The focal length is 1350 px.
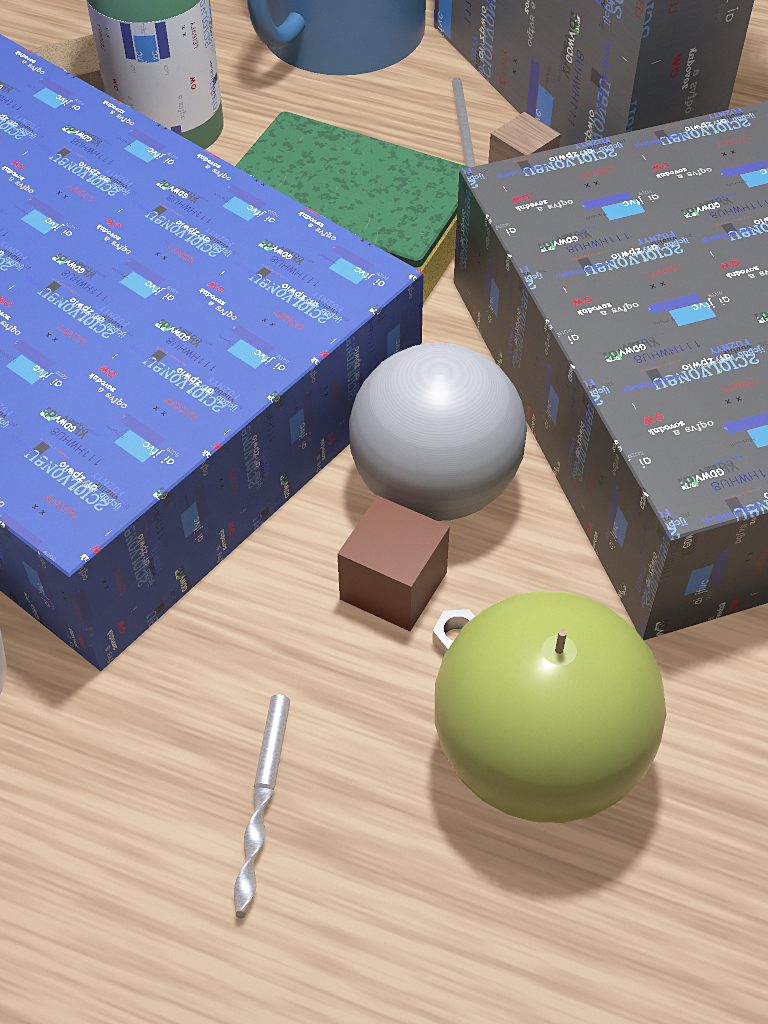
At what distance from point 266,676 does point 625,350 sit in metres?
0.175

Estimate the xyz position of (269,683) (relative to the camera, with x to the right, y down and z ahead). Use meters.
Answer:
(-0.041, 0.061, 0.483)

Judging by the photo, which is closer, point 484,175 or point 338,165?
point 484,175

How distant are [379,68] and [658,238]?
237mm

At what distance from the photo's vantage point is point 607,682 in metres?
0.408

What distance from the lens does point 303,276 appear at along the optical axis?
1.702 feet

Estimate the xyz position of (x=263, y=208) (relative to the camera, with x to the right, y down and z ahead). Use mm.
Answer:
(-48, -122, 542)

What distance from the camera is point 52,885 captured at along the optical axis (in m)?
0.438

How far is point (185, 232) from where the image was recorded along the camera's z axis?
534 millimetres

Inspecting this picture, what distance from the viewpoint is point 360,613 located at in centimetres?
50.0

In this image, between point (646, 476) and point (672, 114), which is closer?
point (646, 476)

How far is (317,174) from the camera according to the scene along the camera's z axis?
0.602m

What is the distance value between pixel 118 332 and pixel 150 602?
0.101 meters

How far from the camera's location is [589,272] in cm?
51.6

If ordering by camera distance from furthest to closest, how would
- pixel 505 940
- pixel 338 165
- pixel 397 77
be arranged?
pixel 397 77, pixel 338 165, pixel 505 940

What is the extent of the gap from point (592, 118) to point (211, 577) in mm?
282

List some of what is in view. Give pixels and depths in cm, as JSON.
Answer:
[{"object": "ball", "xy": [438, 430], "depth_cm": 47.6}, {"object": "cube", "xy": [393, 562], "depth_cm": 47.8}]

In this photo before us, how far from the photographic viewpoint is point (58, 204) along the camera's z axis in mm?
544
